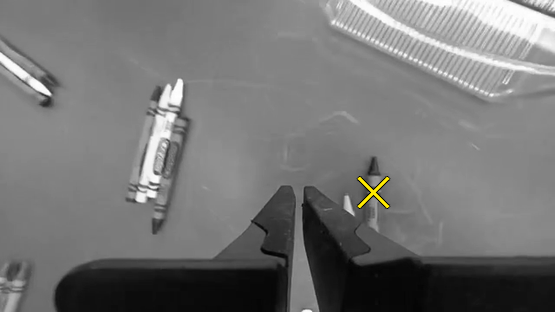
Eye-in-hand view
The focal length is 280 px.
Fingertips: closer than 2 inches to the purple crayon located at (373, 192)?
no

